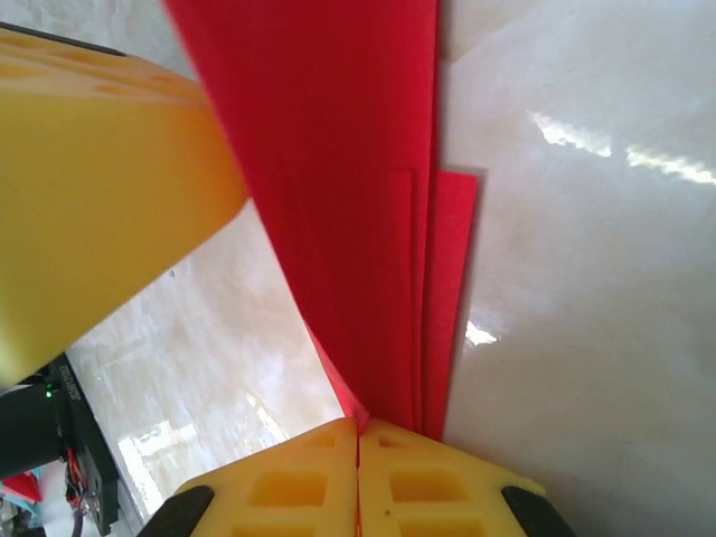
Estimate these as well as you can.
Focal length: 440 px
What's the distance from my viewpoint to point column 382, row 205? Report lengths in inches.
It's about 3.0 inches away.
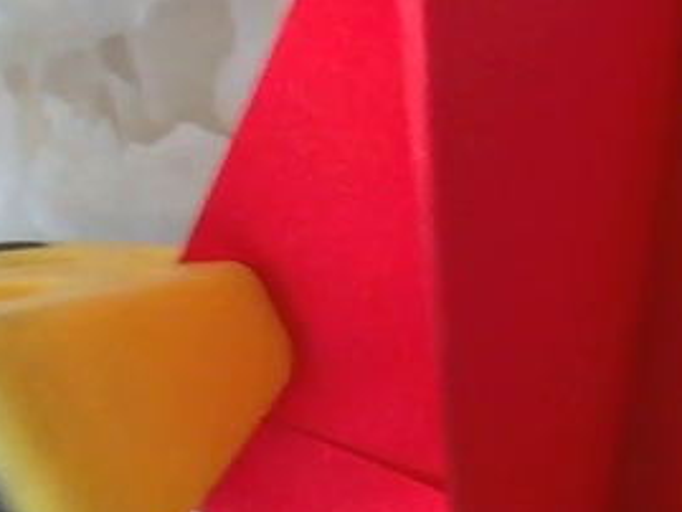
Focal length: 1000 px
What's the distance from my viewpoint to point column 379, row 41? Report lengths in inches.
It's about 4.4 inches away.
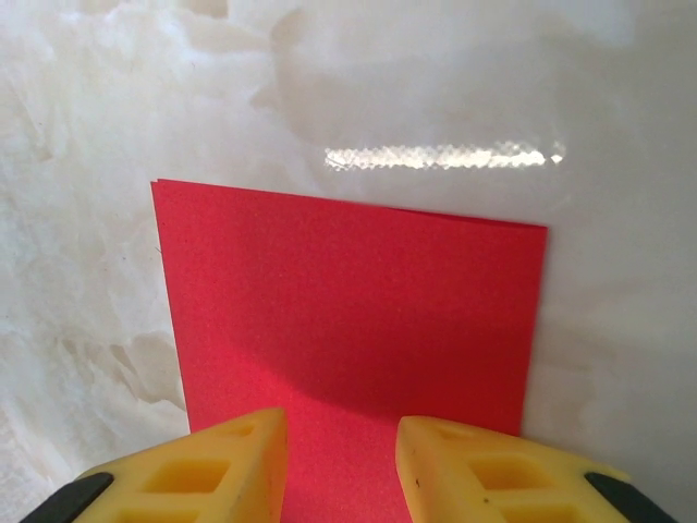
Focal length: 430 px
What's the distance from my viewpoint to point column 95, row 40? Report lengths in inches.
It's about 4.1 inches away.
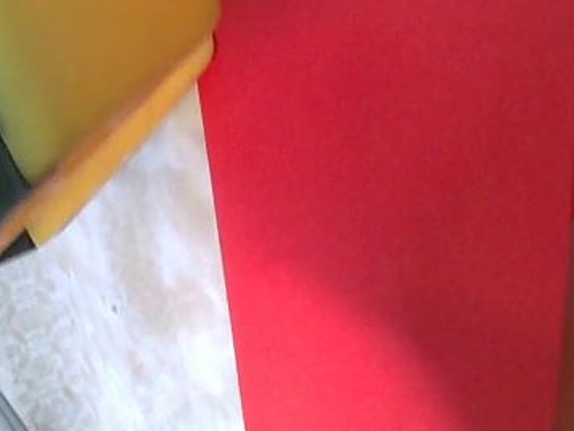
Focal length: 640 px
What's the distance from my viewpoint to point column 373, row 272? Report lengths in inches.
It's about 4.2 inches away.
